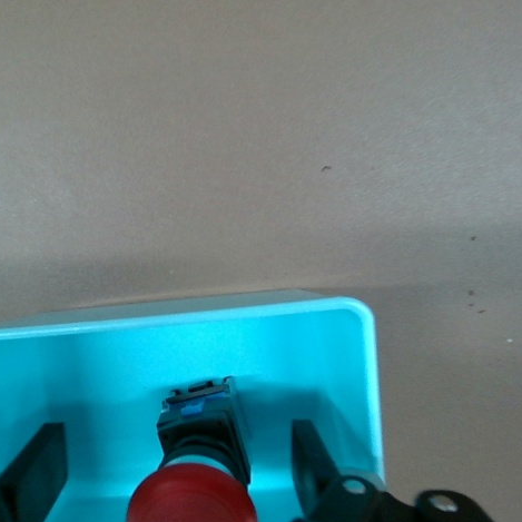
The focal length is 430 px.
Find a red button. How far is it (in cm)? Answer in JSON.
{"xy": [185, 498], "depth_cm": 12.0}
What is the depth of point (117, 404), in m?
0.202
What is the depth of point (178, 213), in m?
0.190
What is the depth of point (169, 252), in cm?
19.2
